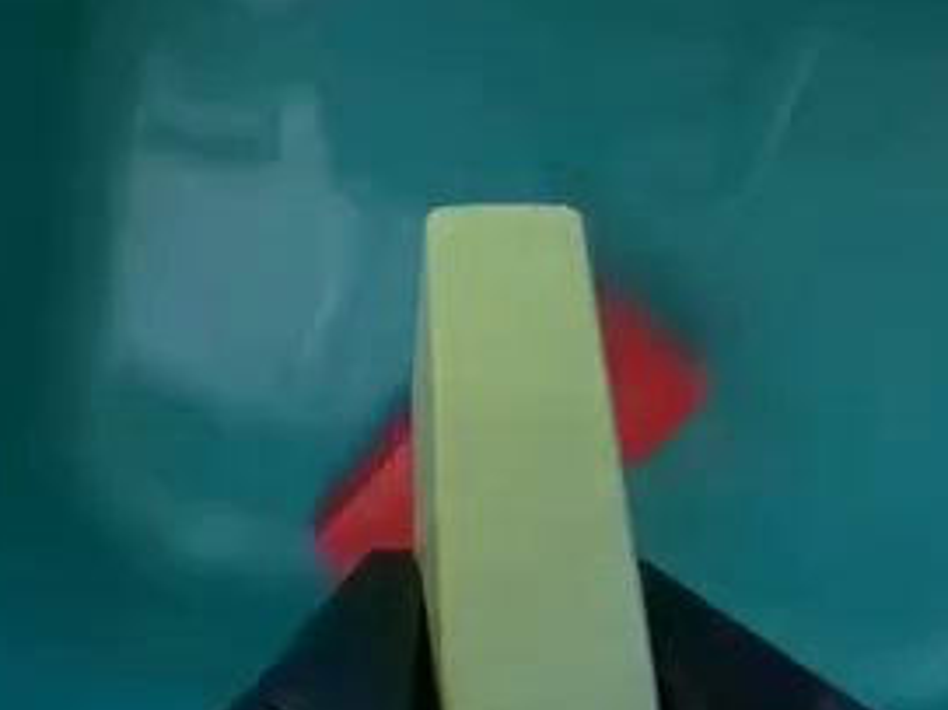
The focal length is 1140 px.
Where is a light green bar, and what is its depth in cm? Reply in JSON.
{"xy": [529, 470], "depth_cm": 8.8}
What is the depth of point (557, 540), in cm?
8.4
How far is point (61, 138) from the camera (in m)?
0.167
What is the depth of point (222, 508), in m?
0.201
